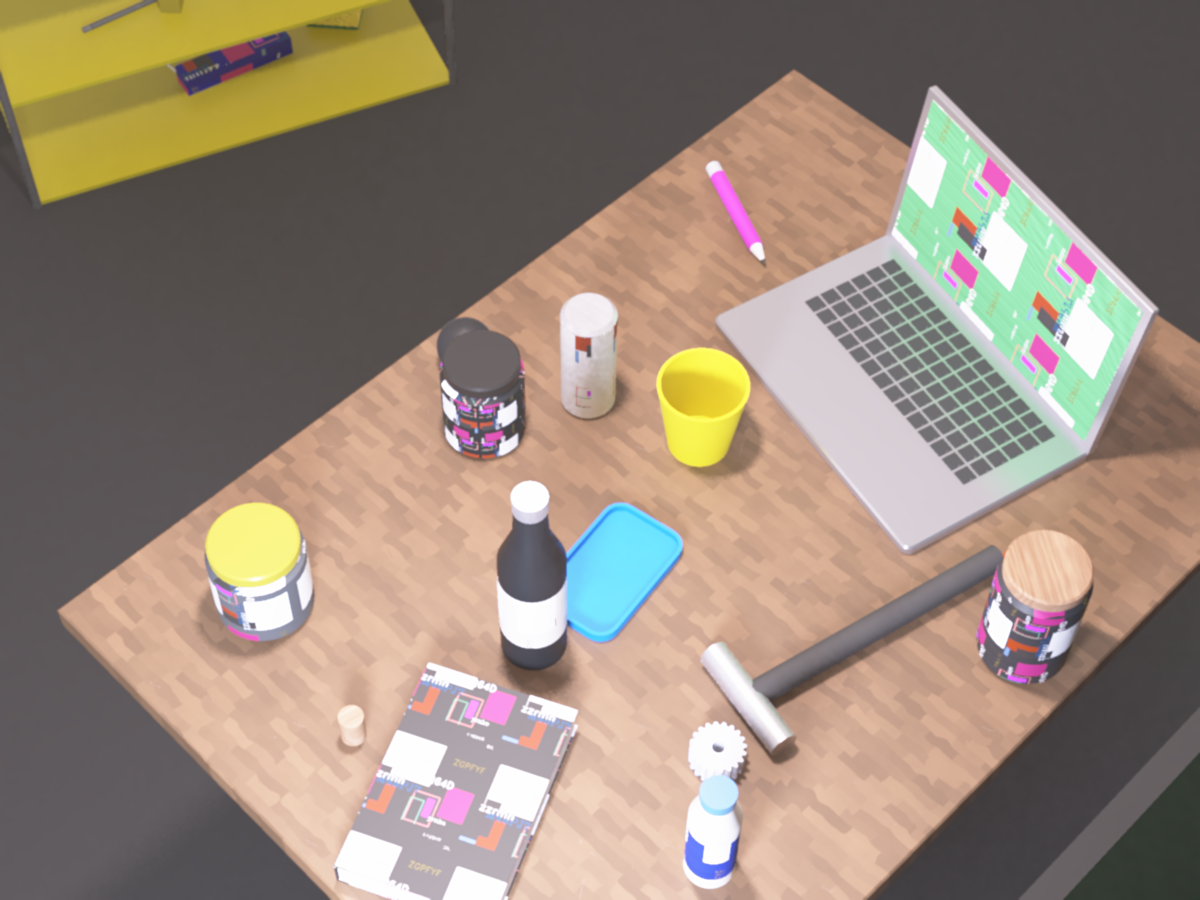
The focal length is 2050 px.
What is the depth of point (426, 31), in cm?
333.0
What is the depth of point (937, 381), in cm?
201.7
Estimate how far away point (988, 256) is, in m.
1.991
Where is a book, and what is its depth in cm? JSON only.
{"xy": [457, 792], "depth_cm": 173.3}
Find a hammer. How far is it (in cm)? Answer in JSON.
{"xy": [834, 649], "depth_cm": 182.3}
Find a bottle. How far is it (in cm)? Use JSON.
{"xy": [713, 833], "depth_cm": 163.6}
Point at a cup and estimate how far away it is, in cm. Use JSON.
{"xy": [701, 397], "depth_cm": 198.1}
